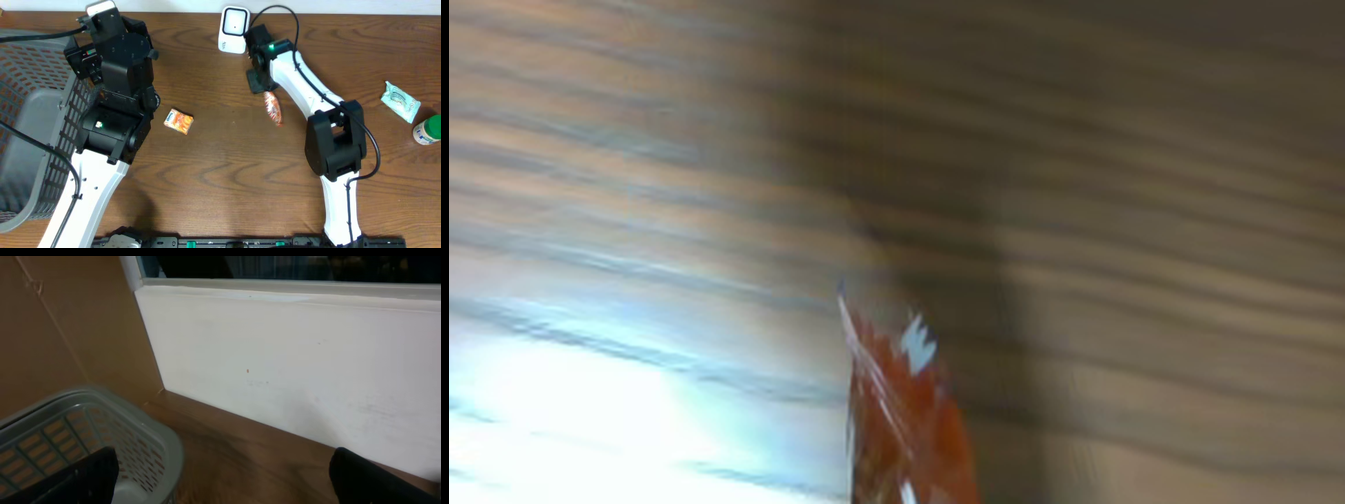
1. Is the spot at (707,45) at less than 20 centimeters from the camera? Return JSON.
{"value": true}
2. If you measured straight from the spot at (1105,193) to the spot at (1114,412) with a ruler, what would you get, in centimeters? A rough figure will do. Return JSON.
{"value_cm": 5}
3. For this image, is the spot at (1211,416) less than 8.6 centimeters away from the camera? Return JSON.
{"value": false}
